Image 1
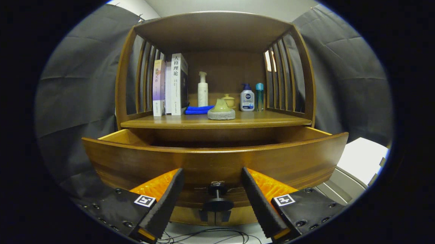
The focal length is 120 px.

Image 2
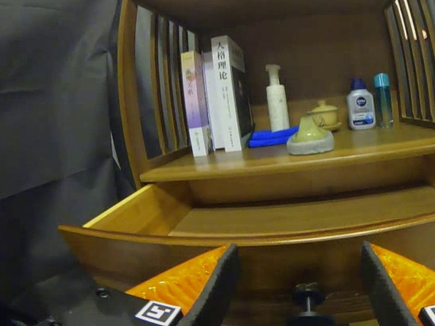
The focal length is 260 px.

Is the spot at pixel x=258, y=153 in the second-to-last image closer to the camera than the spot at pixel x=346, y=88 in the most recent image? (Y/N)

Y

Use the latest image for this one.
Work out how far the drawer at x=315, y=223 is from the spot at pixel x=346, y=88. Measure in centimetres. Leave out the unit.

43.0

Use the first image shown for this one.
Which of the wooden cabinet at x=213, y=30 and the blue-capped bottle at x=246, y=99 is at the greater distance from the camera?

blue-capped bottle

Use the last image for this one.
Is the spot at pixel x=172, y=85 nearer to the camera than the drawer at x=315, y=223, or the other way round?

drawer at x=315, y=223

